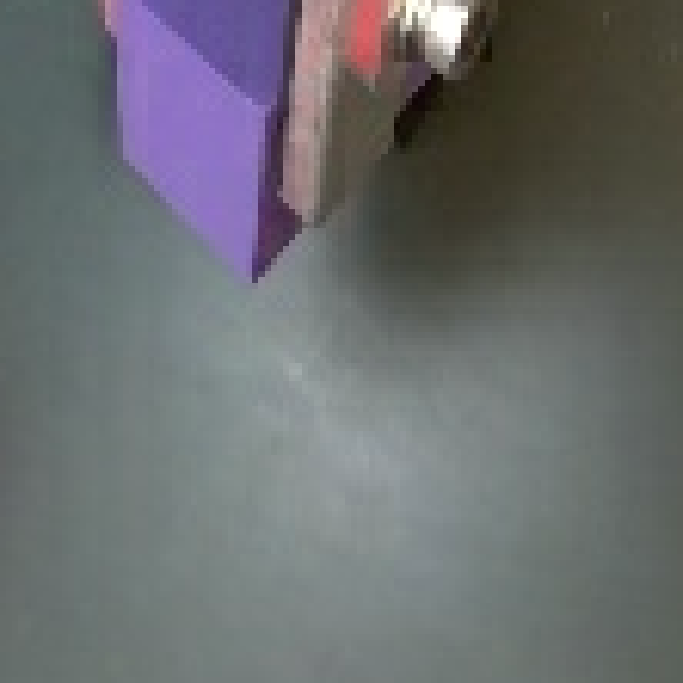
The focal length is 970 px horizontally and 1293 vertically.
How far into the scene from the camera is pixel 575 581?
0.224 meters

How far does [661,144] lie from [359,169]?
0.351ft

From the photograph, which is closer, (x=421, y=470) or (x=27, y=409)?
(x=421, y=470)

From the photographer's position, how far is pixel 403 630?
23.1 cm

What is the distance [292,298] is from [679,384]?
0.087 m

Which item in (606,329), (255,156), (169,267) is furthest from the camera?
(169,267)

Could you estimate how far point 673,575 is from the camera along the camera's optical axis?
8.68 inches

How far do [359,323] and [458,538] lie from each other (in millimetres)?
44

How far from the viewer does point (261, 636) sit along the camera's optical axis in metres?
0.238

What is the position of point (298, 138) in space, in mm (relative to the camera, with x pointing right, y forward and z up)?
(-6, 134, 21)

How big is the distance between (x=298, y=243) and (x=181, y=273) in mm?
31

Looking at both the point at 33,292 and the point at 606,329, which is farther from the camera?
the point at 33,292

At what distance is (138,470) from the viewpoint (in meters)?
0.246

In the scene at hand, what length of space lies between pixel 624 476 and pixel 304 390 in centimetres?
7.2

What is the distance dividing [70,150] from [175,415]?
0.062 metres

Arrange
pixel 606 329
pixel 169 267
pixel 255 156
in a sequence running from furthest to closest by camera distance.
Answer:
pixel 169 267, pixel 606 329, pixel 255 156

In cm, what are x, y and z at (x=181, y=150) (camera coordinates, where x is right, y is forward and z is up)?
(-2.5, 15.0, 2.3)

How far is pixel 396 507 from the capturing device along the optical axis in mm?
233

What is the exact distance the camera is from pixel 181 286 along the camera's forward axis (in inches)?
9.68

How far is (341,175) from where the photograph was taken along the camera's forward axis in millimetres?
139

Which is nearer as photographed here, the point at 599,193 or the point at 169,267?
the point at 599,193

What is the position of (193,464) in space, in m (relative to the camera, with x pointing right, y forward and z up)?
(-0.038, 0.243, -0.023)

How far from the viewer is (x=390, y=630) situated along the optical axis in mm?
232
